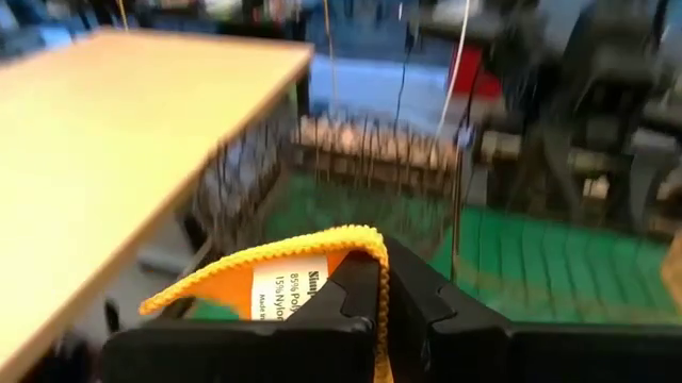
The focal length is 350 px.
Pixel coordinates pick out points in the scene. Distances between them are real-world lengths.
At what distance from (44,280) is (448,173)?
1.785 ft

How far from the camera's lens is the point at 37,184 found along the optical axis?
535 millimetres

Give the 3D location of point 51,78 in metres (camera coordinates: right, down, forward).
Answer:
(-0.727, -0.291, 0.849)

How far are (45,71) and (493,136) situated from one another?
3.612ft

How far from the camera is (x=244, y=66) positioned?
88.2 centimetres

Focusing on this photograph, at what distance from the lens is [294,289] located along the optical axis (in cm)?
9.2

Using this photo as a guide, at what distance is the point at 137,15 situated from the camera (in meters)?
1.799

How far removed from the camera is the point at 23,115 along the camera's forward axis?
70.7 cm

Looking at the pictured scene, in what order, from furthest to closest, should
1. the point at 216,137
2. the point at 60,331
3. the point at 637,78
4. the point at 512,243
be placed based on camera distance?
the point at 216,137, the point at 512,243, the point at 60,331, the point at 637,78

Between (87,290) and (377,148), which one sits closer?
(87,290)

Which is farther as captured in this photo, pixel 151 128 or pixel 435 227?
pixel 151 128

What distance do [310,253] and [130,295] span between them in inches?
15.99

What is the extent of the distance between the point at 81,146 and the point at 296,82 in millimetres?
479

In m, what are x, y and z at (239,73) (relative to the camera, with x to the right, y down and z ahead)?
(-0.258, -0.299, 0.847)

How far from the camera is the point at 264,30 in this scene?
172.2 cm

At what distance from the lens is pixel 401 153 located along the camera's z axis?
0.549 m

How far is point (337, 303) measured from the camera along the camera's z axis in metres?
0.065

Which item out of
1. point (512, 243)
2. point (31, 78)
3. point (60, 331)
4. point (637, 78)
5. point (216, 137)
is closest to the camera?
point (637, 78)

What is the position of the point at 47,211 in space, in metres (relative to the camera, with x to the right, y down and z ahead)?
(-0.425, 0.023, 0.489)

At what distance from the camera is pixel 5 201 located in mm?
506

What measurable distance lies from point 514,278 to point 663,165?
21.2cm

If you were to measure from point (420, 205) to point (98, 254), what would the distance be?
1.407ft

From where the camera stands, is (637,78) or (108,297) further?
(108,297)
